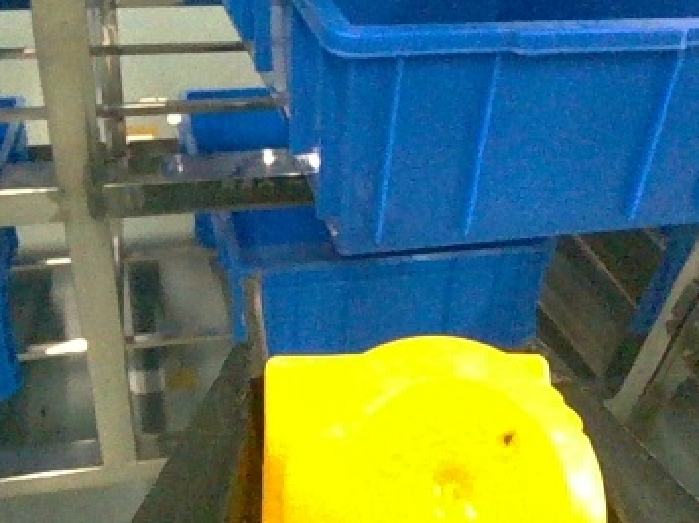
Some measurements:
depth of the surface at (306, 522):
72 mm
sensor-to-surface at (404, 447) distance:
69 mm
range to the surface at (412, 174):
541 mm
